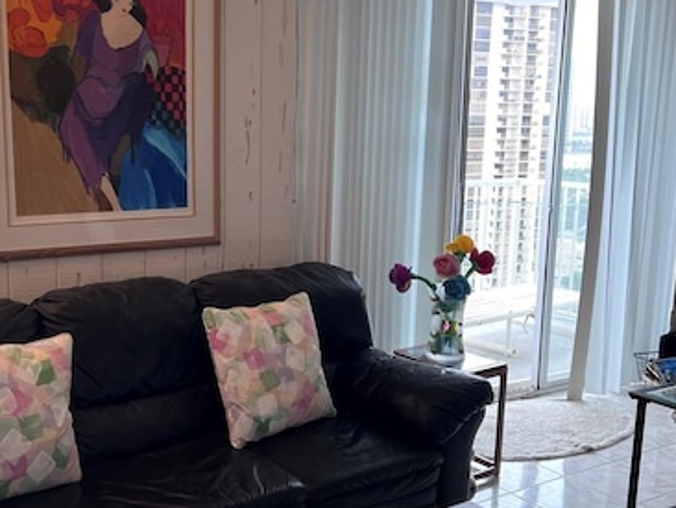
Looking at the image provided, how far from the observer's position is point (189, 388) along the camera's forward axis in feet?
9.63

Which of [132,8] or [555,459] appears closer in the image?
[132,8]

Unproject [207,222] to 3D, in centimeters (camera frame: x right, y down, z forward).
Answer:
(-52, -13, 334)

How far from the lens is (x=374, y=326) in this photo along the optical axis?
3901mm

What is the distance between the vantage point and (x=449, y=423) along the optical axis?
2928mm

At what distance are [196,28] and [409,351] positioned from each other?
1.62 m

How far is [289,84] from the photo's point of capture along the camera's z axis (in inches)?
137

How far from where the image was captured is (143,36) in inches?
120

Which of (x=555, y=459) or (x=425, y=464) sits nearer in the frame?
(x=425, y=464)

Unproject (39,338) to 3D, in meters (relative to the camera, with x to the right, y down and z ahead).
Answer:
(-0.95, 0.27, 2.62)

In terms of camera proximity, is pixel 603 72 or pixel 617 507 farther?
pixel 603 72

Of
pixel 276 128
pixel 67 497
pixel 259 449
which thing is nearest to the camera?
pixel 67 497

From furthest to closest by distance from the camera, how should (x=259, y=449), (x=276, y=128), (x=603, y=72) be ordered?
(x=603, y=72), (x=276, y=128), (x=259, y=449)

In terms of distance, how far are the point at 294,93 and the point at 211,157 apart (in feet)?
1.55

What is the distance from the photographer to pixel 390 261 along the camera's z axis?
3.94 metres

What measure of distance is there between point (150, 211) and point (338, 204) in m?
0.89

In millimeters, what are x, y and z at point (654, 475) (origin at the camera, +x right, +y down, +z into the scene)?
(1398, 986, 3863)

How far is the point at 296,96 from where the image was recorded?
352 centimetres

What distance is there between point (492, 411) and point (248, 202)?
6.34 feet

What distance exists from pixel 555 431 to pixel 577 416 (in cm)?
30

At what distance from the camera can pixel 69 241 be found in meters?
2.99

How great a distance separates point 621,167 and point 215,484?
10.8 ft

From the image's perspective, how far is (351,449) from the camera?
2.84 meters
